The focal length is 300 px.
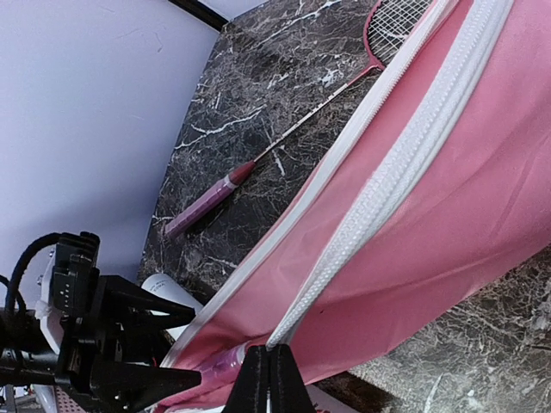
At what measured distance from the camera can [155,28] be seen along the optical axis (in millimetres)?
594

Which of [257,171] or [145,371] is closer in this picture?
[145,371]

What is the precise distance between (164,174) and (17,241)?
38.1 centimetres

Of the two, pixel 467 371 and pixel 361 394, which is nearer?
pixel 467 371

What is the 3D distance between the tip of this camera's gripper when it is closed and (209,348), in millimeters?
148

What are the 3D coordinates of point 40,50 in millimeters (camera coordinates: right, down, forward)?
(-479, -330, 431)

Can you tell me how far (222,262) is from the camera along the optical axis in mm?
411

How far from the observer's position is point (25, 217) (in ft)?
1.55

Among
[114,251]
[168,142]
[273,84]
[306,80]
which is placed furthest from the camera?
[168,142]

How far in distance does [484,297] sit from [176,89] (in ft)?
2.36

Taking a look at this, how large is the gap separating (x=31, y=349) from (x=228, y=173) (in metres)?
0.36

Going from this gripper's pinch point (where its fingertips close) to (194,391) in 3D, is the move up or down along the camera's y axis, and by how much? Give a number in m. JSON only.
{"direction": "down", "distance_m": 0.110}

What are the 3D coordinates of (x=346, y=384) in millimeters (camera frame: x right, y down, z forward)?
(75, 167, 238)

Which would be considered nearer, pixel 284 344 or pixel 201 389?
pixel 284 344

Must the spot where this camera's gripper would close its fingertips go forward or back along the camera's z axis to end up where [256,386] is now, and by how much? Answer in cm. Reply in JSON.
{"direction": "back", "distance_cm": 2.6}

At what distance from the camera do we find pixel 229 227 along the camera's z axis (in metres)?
0.42

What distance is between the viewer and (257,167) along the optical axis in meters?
0.41

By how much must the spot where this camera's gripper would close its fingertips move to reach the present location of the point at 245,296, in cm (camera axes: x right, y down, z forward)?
(-1.6, 1.1, 10.9)

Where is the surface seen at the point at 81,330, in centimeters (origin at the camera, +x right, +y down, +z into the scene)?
(-13.5, 9.0, 17.2)

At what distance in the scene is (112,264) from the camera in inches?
24.42

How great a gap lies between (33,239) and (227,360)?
1.823 feet

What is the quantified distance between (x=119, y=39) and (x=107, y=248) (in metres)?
0.49

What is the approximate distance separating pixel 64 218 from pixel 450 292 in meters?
0.67

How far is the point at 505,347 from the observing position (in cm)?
15.4

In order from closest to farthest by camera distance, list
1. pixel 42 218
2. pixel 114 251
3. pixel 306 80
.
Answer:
pixel 306 80 < pixel 42 218 < pixel 114 251

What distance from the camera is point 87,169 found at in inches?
21.86

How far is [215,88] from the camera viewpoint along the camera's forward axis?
22.55 inches
